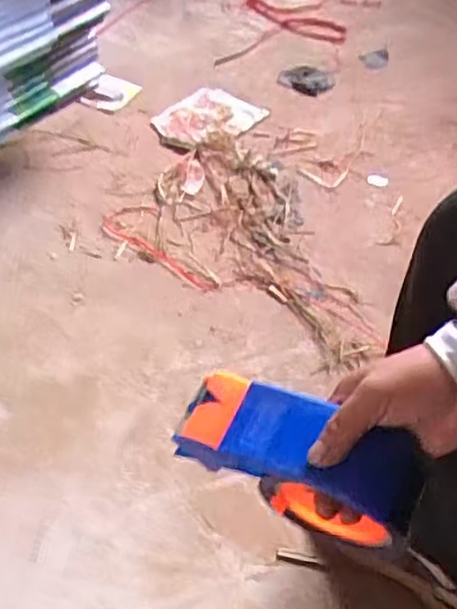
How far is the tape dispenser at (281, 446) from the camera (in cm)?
45.3
